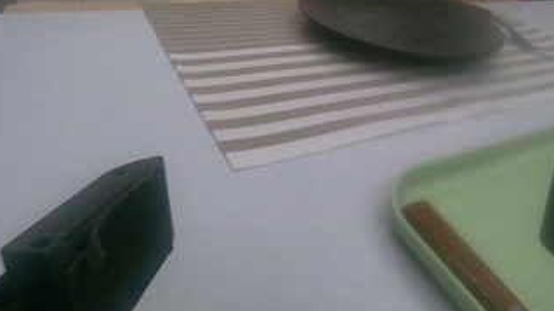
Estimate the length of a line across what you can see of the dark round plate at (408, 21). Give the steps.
Physical size ≈ 20.5 cm
Opposite edges: (298, 2), (503, 39)
Size in pixels = √((503 - 298)² + (39 - 2)²) = 208 px
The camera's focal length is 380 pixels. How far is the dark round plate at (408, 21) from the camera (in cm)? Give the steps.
Distance from the camera = focal length · physical size / size in pixels = 380 · 20.5 / 208 = 37.5 cm
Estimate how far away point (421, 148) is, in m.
0.241
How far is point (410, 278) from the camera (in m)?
0.161
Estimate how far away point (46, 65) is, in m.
0.261
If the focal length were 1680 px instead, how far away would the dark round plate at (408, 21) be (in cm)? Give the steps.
Distance from the camera = focal length · physical size / size in pixels = 1680 · 20.5 / 208 = 165.6 cm
